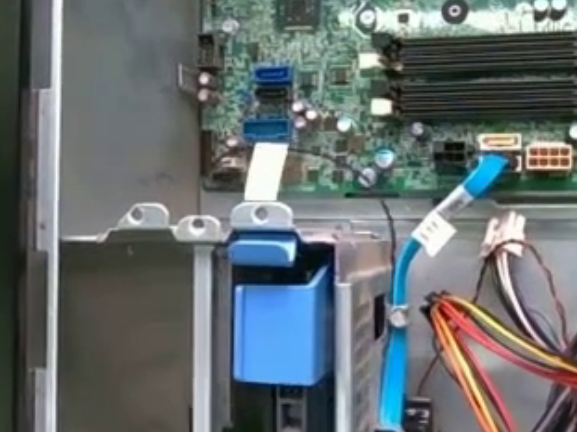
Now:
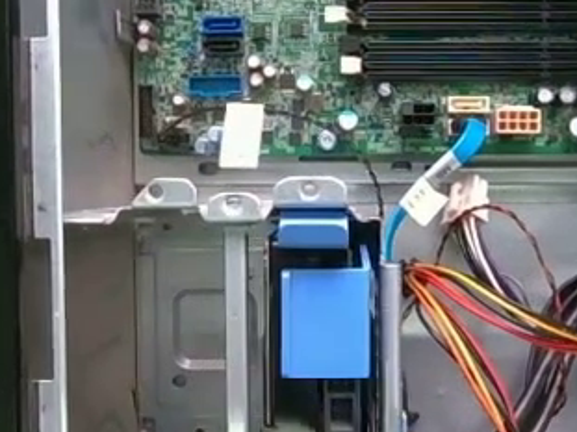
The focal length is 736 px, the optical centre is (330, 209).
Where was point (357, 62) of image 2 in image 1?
[387, 103]
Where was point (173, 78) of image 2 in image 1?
[231, 123]
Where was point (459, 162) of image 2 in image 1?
[471, 196]
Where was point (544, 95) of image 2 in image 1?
[576, 131]
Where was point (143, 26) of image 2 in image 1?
[203, 78]
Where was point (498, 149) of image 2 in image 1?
[534, 185]
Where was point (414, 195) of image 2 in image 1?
[426, 228]
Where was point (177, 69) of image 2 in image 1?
[235, 115]
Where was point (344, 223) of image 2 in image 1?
[290, 244]
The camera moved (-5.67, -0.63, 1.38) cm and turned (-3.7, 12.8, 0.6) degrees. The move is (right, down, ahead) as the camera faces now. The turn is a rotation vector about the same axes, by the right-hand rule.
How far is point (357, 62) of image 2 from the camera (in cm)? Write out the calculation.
Same point in image 1: (387, 103)
Lens distortion: small
Without the rotation = (387, 103) rotated by (3.7, -12.8, -0.6) degrees = (220, 53)
Parallax in x = 220 - 357 = -137 px
Pixels from centre = 220 - 330 = -110 px
Depth = (focal length * move right - pixels from centre * move ahead) / parallax = (736 * (-5.67) - (-110) * 1.38) / (-137) = (-4173.12 - (-151.8)) / (-137) = -4021.32 / (-137) = 29.4 cm
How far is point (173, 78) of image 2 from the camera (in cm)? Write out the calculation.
Same point in image 1: (231, 123)
Lens distortion: small
Without the rotation = (231, 123) rotated by (3.7, -12.8, -0.6) degrees = (52, 70)
Parallax in x = 52 - 173 = -121 px
Pixels from centre = 52 - 330 = -278 px
Depth = (focal length * move right - pixels from centre * move ahead) / parallax = (736 * (-5.67) - (-278) * 1.38) / (-121) = (-4173.12 - (-383.64)) / (-121) = -3789.48 / (-121) = 31.3 cm
